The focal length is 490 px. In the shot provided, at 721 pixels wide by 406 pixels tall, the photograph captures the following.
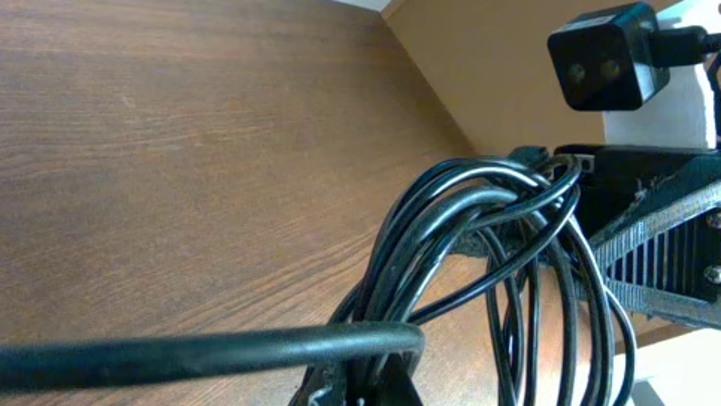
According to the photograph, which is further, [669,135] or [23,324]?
[23,324]

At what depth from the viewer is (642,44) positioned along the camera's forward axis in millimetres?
202

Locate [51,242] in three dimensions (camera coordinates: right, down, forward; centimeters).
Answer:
(-19.7, 2.5, 31.2)

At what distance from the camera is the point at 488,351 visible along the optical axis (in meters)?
0.612

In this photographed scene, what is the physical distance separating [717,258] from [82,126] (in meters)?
0.406

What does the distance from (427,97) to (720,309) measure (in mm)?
814

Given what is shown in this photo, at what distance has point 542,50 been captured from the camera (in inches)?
35.10

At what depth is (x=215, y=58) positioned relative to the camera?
538mm

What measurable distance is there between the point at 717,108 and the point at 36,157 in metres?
0.414

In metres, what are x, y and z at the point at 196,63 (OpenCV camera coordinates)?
(-0.171, -0.146, 0.508)

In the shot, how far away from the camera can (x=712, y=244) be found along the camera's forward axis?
0.567ft

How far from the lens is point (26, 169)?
0.326 m

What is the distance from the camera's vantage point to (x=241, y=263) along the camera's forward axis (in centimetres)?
40.9

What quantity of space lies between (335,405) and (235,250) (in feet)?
1.177

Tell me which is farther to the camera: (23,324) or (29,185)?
(29,185)

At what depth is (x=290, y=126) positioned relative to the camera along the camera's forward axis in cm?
56.9

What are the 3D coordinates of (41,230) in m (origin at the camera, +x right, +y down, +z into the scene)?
(-0.204, 0.018, 0.312)

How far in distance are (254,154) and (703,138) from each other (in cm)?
38.7

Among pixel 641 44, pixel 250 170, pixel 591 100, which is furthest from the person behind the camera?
pixel 250 170

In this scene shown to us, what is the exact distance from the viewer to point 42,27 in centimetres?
39.7

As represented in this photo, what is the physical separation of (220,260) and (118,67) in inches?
7.75

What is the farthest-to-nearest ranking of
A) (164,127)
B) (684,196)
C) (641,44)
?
(164,127)
(641,44)
(684,196)

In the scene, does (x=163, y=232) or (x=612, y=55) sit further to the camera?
(x=163, y=232)
